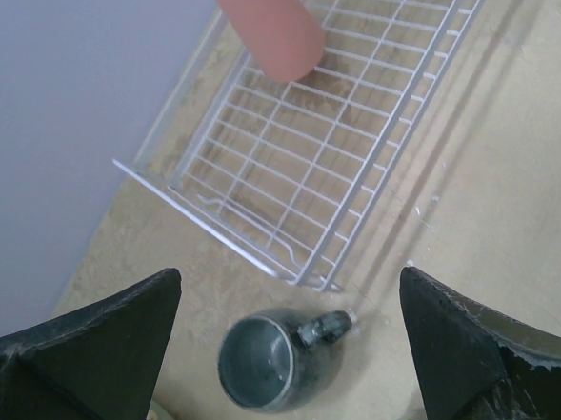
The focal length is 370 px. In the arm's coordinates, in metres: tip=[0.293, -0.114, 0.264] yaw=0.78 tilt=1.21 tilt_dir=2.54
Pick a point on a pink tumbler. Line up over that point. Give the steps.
Pink tumbler: pixel (280, 33)
Where the gripper would land: (414, 315)
Gap right in the image: about -0.087 m
Gap up in the image: about 0.280 m
Image right, in the arm's axes = (cos(yaw), sin(yaw)) = (cos(0.78), sin(0.78)) = (0.711, 0.703)
Image up, in the arm's axes = (-sin(yaw), cos(yaw)) = (-0.703, 0.711)
Move = gap right * image right + gap up * image up = -0.087 * (0.711, 0.703) + 0.280 * (-0.703, 0.711) = (-0.259, 0.138) m
Target = tip + move = (0.293, -0.114) + (-0.259, 0.138) = (0.034, 0.024) m
Distance to move = sqrt((-0.259)^2 + 0.138^2) = 0.293 m
Lined up already (within 0.02 m)? 0.293 >= 0.02, so no
